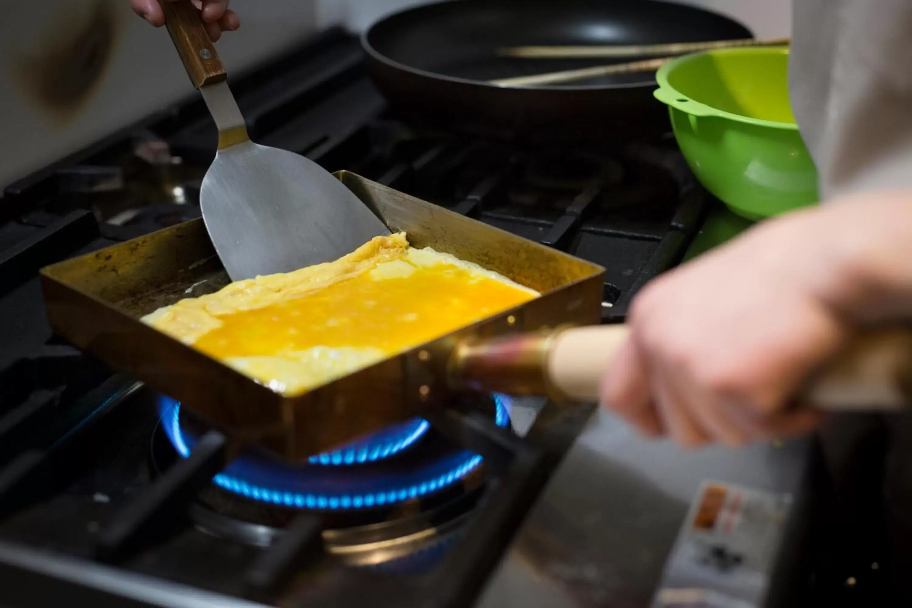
[request] Distance of the yellow egg at x=337, y=312 from the lens, in cm? Just the number.
[reply] 64.4
[request] Does the spatula blade at x=280, y=212 fall at a range of less than 50 cm from the camera? True or false?
[reply] false
[request] What's farther from the viewpoint: the gas burner ring at x=326, y=482 or the green plastic bowl at x=740, y=129?
[reply] green plastic bowl
[request] For the log: distance between the wooden chopstick at x=629, y=49 and the gas burner ring at x=326, y=482, in cm? Just the number.
[reply] 45.6
[request] Tell me the distance between the camera and the wooden chopstick at x=629, y=49. [cm] Just the number.
[reply] 92.8
